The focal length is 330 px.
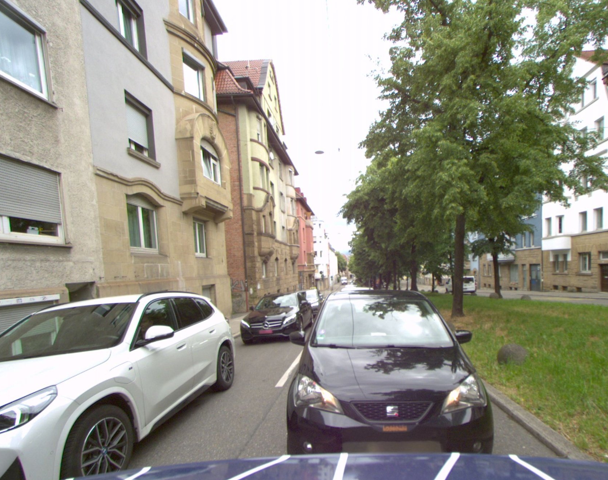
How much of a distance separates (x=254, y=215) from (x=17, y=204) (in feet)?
52.5

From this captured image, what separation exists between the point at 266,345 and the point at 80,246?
5.31 metres

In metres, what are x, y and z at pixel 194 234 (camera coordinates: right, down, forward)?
(-4.77, -0.16, 15.70)

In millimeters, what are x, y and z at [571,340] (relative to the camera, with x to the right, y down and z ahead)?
(5390, 1986, 5803)

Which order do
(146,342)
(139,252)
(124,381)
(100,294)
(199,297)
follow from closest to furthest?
(124,381)
(146,342)
(100,294)
(139,252)
(199,297)

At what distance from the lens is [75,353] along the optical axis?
4438 millimetres

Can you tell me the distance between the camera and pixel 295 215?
122ft

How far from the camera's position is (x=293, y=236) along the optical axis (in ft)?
119

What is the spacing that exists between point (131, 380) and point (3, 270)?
18.6 ft

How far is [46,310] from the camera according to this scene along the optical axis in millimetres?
7699

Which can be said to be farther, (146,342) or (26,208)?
(26,208)

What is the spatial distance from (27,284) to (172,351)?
536 centimetres

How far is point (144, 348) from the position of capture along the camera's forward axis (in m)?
3.36

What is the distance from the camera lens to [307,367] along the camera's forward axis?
9.42 feet

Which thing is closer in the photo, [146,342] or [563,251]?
[146,342]

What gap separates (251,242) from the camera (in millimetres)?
23128

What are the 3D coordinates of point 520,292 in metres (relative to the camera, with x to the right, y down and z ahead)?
(22.38, 5.27, 31.03)

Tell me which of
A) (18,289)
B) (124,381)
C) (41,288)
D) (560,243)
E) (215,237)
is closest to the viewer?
(124,381)

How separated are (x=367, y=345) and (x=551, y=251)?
31982 millimetres

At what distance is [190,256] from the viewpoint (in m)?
14.3

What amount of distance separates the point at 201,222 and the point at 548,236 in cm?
2851

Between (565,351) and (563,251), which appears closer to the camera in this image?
(565,351)

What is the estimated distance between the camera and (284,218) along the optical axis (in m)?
34.1
